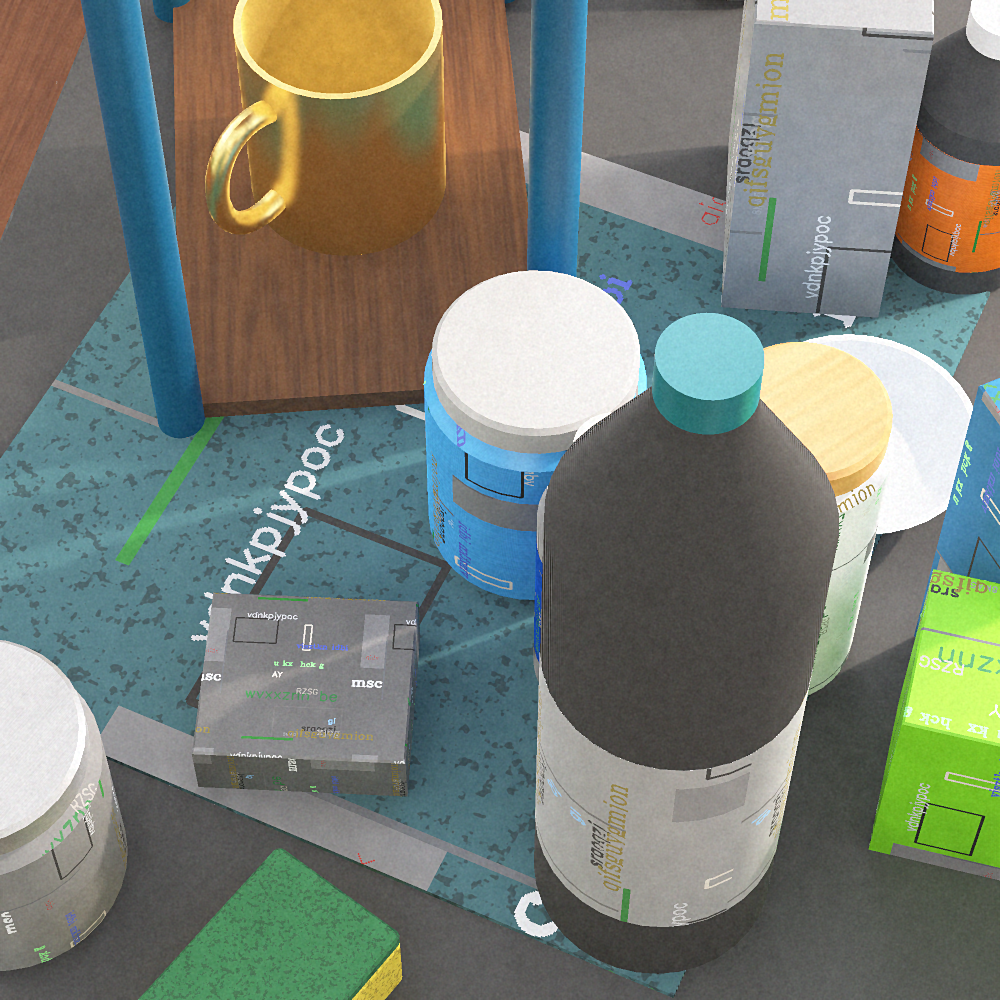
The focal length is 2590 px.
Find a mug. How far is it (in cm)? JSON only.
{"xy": [338, 143], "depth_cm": 105.4}
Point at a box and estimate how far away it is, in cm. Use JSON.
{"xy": [308, 694], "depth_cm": 97.1}
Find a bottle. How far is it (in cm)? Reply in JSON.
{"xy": [676, 655], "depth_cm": 75.2}
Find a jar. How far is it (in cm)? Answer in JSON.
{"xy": [515, 412], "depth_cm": 93.7}
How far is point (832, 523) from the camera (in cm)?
76.3
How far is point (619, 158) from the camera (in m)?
1.16
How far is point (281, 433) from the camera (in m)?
1.07
